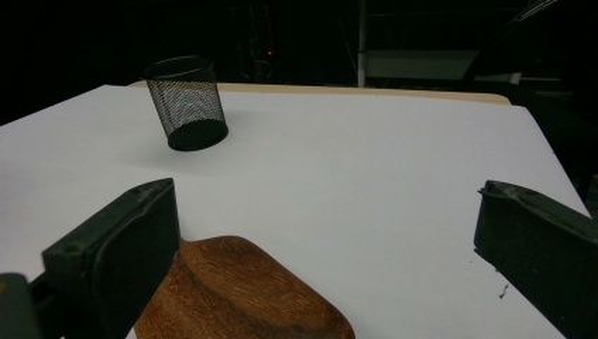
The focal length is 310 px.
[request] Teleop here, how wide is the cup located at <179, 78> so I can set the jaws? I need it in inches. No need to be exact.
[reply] 3
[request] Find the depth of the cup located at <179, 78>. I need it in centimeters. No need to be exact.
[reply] 34
